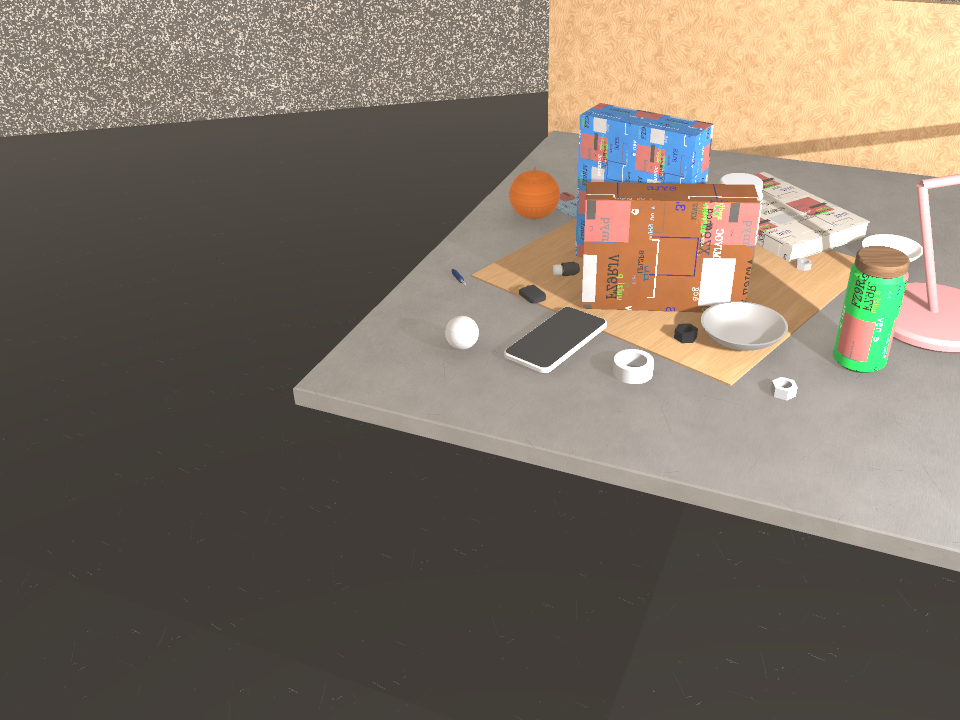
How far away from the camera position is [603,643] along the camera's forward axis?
71.50 inches

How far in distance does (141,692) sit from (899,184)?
1635mm

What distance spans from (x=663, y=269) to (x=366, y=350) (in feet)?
1.31

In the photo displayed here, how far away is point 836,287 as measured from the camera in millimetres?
1304

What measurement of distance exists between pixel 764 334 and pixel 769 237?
24.9cm

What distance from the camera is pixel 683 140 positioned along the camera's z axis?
1214 mm

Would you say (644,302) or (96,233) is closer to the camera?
(644,302)

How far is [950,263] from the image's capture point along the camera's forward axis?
4.455ft

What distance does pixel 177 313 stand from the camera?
2.92 metres

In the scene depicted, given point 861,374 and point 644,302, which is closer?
point 861,374

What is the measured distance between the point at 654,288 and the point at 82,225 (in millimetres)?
2829

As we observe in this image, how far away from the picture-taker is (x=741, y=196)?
118.0 centimetres

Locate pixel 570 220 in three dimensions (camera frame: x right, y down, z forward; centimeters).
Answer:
(14.6, -22.5, 151.3)

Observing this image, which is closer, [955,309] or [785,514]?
[785,514]

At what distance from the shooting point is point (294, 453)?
91.59 inches

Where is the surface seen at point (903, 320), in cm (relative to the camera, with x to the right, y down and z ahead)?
(54.1, -5.0, 119.9)

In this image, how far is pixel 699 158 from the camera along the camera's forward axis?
123.5 cm
